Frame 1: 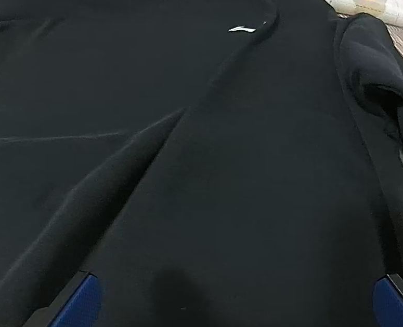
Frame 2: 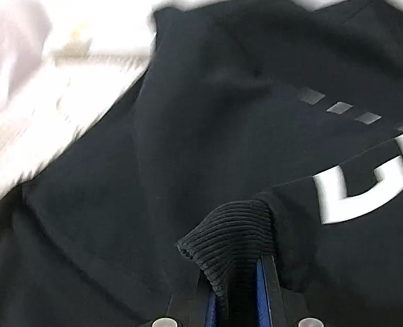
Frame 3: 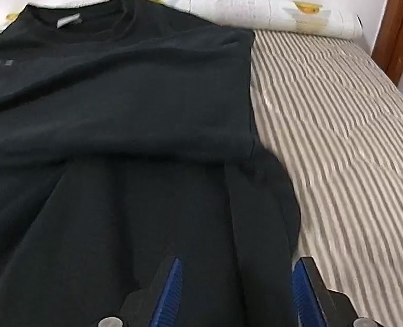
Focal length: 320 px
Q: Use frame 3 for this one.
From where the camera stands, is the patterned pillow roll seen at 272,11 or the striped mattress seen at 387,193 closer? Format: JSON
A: {"answer": "striped mattress"}
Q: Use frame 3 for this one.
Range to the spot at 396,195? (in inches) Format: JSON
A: {"answer_in": 8.9}
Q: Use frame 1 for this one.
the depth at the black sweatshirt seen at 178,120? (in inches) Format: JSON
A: {"answer_in": 8.6}
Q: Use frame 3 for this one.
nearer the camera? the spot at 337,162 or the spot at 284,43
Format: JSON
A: {"answer": "spot at 337,162"}
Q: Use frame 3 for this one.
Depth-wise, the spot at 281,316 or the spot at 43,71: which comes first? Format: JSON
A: {"answer": "spot at 281,316"}
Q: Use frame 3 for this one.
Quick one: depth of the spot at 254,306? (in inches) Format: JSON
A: {"answer_in": 6.1}
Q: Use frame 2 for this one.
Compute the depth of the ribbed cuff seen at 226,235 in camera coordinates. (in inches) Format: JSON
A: {"answer_in": 4.6}
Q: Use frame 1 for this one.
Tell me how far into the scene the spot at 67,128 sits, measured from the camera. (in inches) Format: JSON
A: {"answer_in": 8.7}
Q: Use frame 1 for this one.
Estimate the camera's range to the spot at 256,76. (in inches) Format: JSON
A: {"answer_in": 10.3}
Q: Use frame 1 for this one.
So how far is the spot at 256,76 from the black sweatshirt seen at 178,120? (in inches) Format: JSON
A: {"answer_in": 3.4}
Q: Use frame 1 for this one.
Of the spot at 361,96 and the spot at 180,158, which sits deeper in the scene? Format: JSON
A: {"answer": "spot at 361,96"}
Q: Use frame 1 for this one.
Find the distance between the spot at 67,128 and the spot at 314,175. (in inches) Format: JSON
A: {"answer_in": 6.9}
